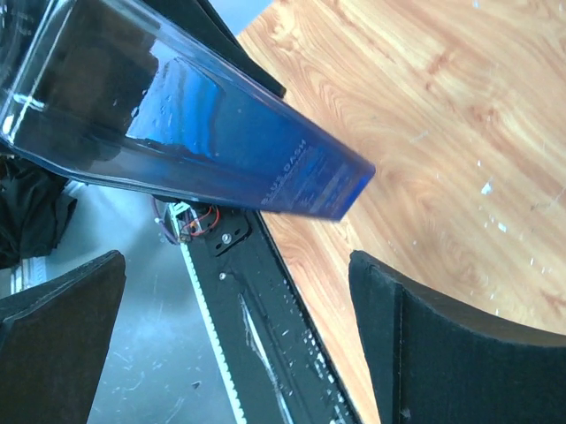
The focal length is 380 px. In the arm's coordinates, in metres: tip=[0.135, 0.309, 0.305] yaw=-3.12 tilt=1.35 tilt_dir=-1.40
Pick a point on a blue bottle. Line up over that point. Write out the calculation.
Blue bottle: pixel (107, 96)
Where the gripper would land: (401, 336)
Gap right in the image ≈ 0.002 m
Gap up in the image ≈ 0.029 m
Image right, in the arm's axes = (cos(yaw), sin(yaw)) = (cos(-3.12), sin(-3.12)) = (-1.000, -0.022)
Image up, in the arm's axes = (-sin(yaw), cos(yaw)) = (0.022, -1.000)
Move = gap right × image right + gap up × image up = 0.002 × (-1.000, -0.022) + 0.029 × (0.022, -1.000) = (-0.001, -0.029) m
New position = tip + move = (0.135, 0.309) + (-0.001, -0.029) = (0.134, 0.280) m
Length of the move = √((-0.001)² + (-0.029)²) = 0.029 m
Lined up already (within 0.02 m)? 0.029 ≥ 0.02, so no
